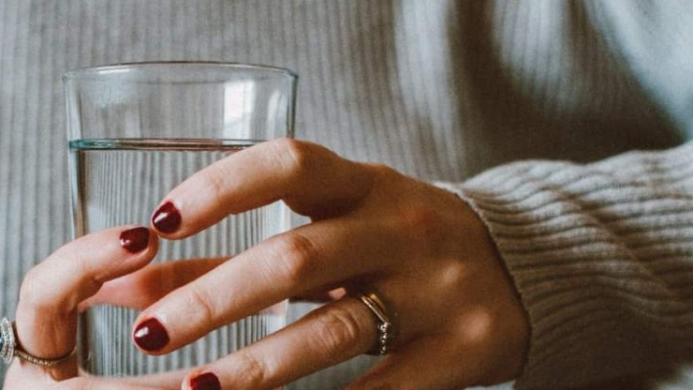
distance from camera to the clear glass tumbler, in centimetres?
38.0
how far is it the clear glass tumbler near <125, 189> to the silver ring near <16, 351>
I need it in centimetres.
6.0
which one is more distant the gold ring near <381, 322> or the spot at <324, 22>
spot at <324, 22>
